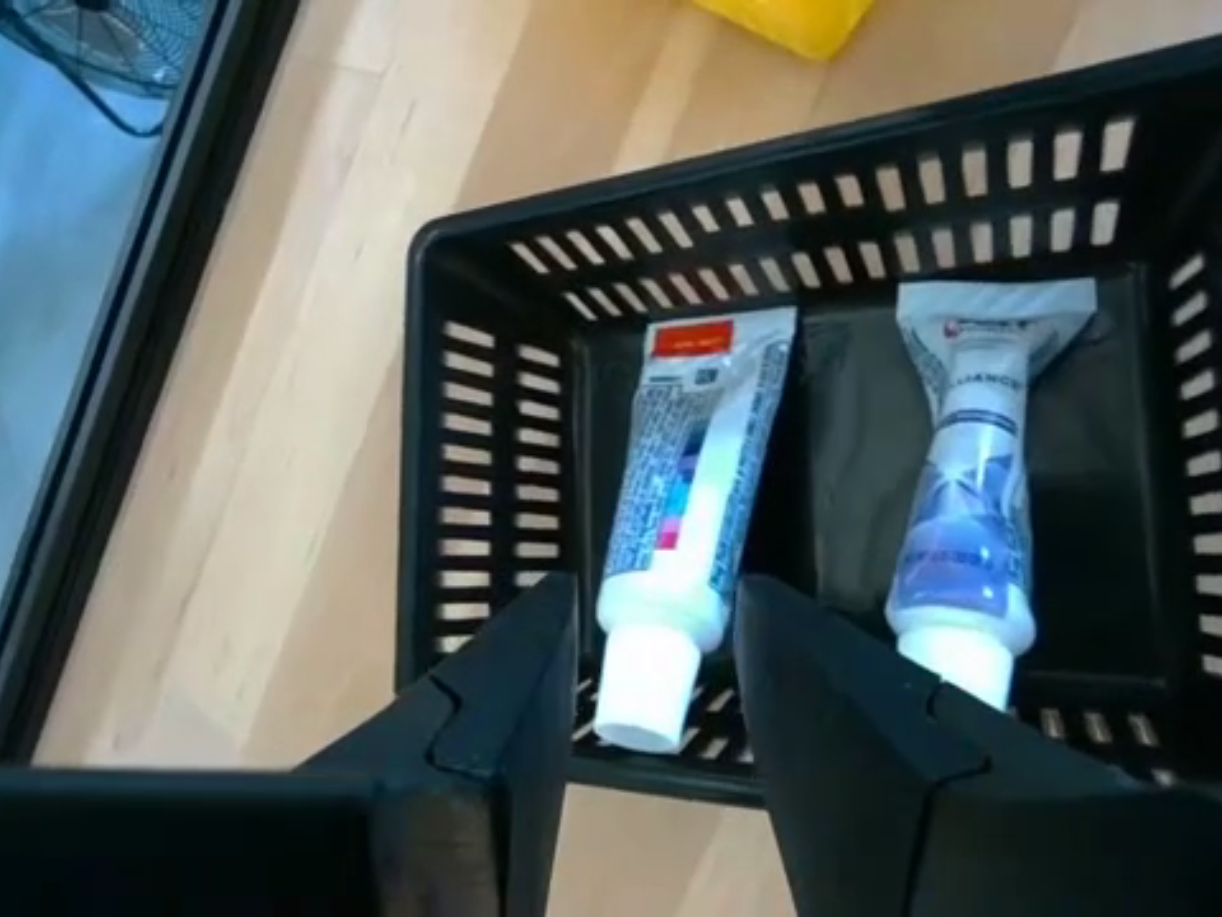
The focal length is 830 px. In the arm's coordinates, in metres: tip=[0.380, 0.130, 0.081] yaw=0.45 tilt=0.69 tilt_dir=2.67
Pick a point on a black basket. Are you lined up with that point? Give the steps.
Black basket: pixel (495, 383)
Going straight down, the gripper lands at: (797, 614)
Gap right in the image ≈ -0.060 m
Gap up in the image ≈ 0.053 m
Image right, in the arm's axes = (cos(yaw), sin(yaw)) = (cos(0.45), sin(0.45)) = (0.900, 0.435)
Image up, in the arm's axes = (-sin(yaw), cos(yaw)) = (-0.435, 0.900)
Move = gap right * image right + gap up * image up = -0.060 * (0.900, 0.435) + 0.053 * (-0.435, 0.900) = (-0.077, 0.022) m
Goal = tip + move = (0.380, 0.130) + (-0.077, 0.022) = (0.303, 0.152) m
Length of the move = sqrt((-0.077)^2 + 0.022^2) = 0.080 m
Lined up (within 0.02 m)? 0.080 >= 0.02, so no
